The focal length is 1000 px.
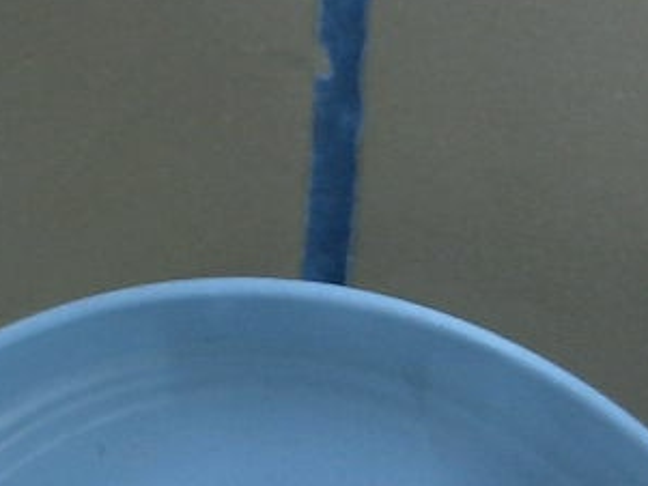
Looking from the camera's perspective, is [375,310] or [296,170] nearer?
[375,310]

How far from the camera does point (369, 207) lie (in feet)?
0.627

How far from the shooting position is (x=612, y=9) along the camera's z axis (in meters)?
0.192

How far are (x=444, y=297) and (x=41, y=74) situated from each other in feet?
0.298

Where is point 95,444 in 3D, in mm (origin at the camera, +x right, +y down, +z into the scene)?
(-42, 37, 182)

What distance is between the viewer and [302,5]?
19.5cm

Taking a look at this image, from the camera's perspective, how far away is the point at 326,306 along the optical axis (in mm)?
166

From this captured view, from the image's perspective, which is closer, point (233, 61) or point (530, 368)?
point (530, 368)

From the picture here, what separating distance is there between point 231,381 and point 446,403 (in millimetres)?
39

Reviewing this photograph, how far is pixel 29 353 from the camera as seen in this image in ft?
0.551

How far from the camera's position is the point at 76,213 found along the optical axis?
19.4cm

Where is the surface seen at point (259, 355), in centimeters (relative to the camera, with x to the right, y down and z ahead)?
(-1.2, 2.0, 17.7)

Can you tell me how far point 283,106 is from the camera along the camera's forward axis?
0.635 ft

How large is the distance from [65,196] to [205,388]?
0.048 metres

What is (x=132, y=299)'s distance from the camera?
0.165 metres

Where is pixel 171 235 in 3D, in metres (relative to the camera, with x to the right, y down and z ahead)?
(-0.030, -0.001, 0.192)

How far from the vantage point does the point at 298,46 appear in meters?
0.194

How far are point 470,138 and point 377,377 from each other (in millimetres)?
49

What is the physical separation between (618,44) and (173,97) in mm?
86

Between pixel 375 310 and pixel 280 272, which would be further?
pixel 280 272

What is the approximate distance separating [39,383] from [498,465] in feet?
0.270
